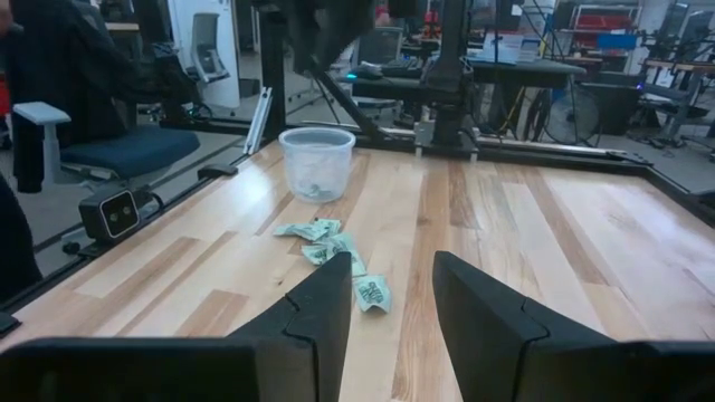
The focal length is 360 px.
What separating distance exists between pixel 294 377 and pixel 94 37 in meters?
1.51

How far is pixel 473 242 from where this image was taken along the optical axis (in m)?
0.43

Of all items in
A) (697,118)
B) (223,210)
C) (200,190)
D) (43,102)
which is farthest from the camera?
(697,118)

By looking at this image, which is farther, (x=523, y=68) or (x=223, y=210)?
(x=523, y=68)

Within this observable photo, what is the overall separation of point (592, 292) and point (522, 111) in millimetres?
1337

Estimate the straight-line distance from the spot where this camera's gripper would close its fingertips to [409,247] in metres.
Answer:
0.31

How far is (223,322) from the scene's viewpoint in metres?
0.30

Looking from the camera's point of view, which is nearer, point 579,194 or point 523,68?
point 579,194

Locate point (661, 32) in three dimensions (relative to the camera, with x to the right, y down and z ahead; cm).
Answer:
(273.3, -154.3, 323.4)

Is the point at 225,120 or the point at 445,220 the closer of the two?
the point at 445,220

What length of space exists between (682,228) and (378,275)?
44.1 cm

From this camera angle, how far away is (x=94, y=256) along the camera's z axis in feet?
1.21

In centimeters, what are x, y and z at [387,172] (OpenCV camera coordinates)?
(4.9, -5.4, 62.5)

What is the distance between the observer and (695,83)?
325.2 centimetres

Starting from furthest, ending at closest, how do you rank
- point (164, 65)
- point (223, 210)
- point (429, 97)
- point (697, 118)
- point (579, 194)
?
point (697, 118), point (164, 65), point (429, 97), point (579, 194), point (223, 210)

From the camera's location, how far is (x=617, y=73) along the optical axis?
11.345 feet

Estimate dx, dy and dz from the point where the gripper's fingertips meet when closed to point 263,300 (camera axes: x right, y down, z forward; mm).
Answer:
(-96, 68, 214)

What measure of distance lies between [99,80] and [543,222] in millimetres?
1391

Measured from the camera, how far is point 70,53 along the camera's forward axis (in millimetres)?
1189

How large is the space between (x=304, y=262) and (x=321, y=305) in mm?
315

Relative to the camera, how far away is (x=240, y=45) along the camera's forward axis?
3.80 metres

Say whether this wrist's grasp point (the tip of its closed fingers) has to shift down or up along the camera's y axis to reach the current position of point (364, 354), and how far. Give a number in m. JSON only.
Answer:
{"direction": "down", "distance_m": 0.096}

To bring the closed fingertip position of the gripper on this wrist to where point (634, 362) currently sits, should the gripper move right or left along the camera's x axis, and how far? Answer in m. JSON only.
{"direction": "right", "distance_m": 0.019}

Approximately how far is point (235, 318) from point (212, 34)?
3.76 meters

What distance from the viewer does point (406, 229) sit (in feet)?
1.48

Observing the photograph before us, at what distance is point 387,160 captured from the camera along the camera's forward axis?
67.8cm

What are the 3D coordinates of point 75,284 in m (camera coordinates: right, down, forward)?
(-0.261, 0.074, 0.330)
